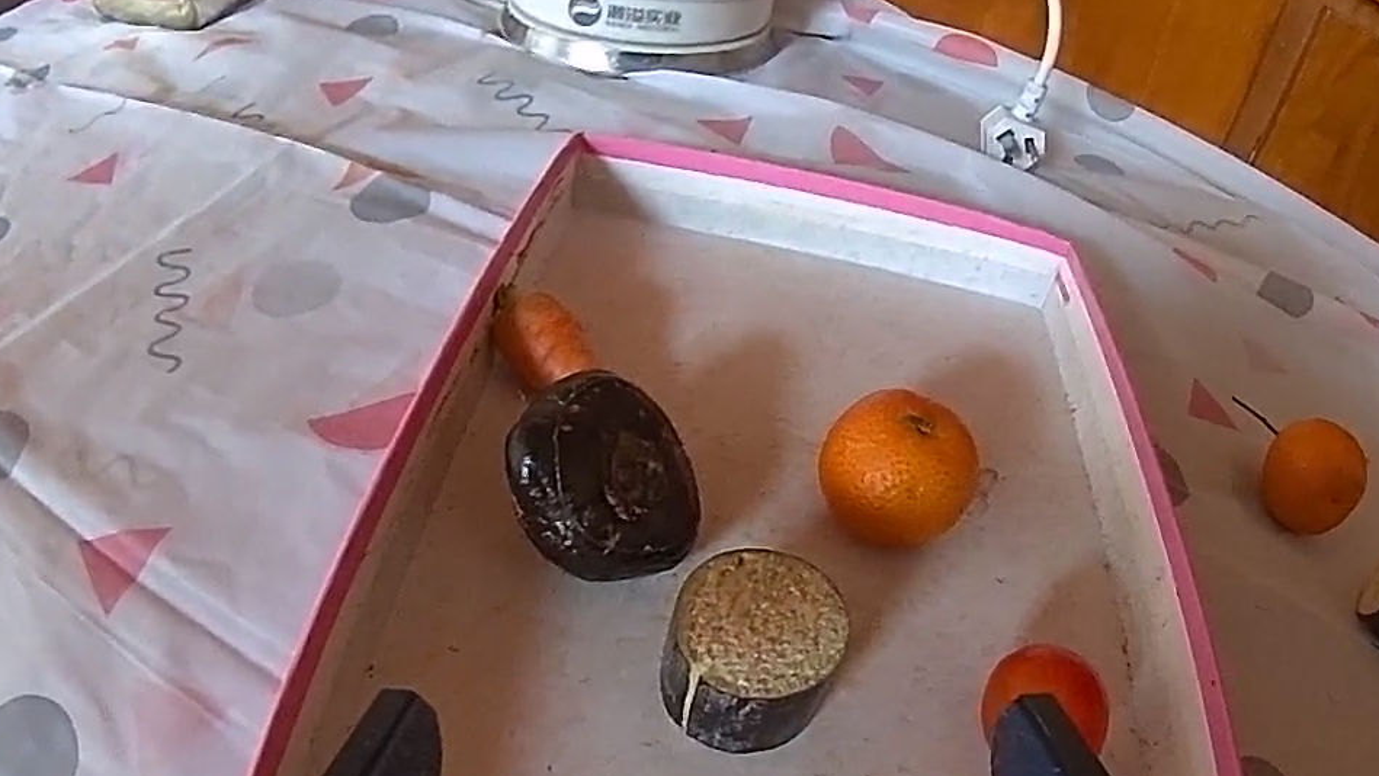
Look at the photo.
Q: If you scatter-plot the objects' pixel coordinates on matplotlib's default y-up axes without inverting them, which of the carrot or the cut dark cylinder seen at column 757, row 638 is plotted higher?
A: the cut dark cylinder
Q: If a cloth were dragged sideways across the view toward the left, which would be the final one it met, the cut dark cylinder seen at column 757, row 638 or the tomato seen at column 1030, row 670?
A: the cut dark cylinder
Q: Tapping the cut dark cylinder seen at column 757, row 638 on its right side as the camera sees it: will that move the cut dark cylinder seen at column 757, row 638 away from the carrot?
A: no
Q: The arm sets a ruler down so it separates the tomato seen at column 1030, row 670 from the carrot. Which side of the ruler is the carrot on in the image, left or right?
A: left
